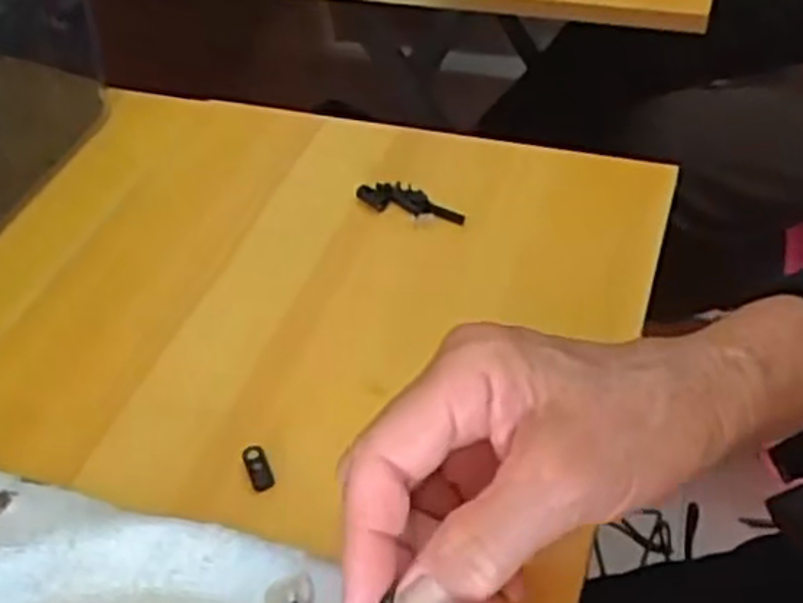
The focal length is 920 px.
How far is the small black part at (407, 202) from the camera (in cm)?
49.9
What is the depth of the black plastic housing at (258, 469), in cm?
38.2
